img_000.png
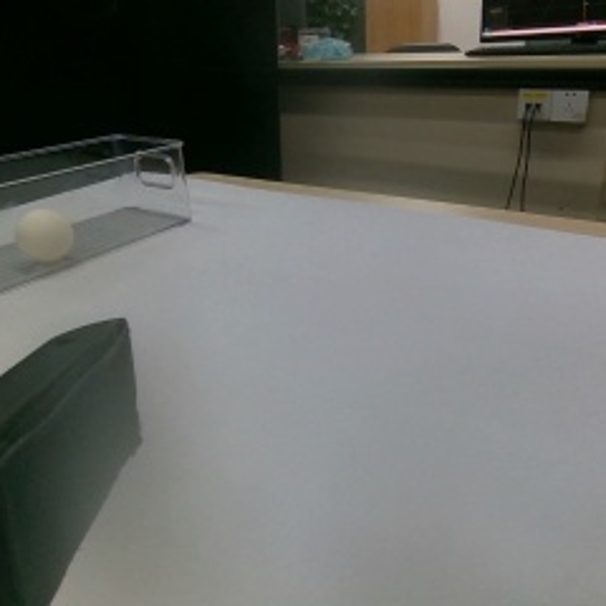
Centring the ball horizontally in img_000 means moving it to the right.
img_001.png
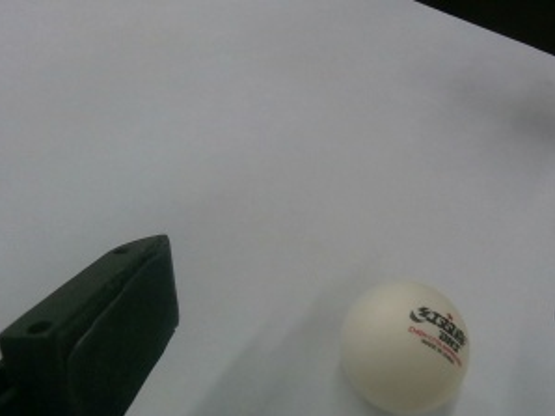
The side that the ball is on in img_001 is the right.
